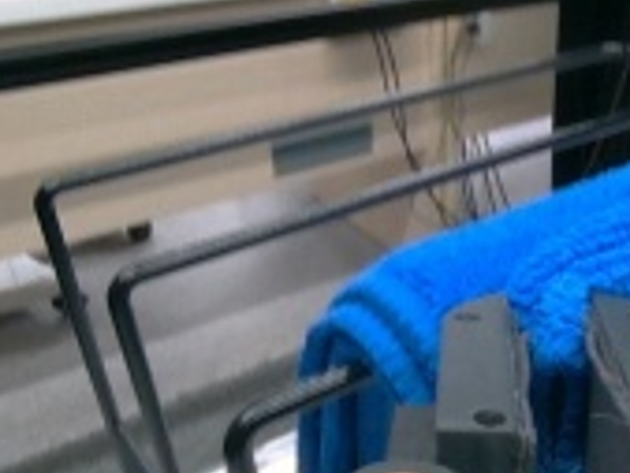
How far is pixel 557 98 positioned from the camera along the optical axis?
1.43 m

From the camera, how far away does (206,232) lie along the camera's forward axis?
82.74 inches

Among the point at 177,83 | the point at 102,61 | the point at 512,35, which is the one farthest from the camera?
the point at 512,35

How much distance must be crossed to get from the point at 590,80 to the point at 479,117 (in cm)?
37.6

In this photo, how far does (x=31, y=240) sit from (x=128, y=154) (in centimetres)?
20.4

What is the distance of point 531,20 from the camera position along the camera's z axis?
1559 mm

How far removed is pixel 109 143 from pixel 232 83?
22.7 centimetres

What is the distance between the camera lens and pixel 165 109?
4.655 feet

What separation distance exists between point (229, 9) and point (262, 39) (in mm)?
333

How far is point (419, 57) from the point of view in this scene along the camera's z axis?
5.224ft

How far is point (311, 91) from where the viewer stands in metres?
1.54

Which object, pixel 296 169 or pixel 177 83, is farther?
pixel 296 169

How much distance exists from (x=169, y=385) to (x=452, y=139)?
0.75m

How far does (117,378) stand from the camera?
160.5 cm

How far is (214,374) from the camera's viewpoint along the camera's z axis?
1.59 m

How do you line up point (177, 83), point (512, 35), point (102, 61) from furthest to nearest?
point (512, 35)
point (177, 83)
point (102, 61)

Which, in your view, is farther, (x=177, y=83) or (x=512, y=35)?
(x=512, y=35)

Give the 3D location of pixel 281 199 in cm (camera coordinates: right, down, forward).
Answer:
(-8.0, -9.7, 228.6)

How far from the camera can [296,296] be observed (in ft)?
5.97

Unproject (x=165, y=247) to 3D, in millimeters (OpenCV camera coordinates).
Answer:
(-343, 32, 2031)

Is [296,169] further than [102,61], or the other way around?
[296,169]

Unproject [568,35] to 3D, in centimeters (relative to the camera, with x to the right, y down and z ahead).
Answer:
(43.4, -34.5, 136.6)

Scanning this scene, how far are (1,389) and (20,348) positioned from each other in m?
0.14
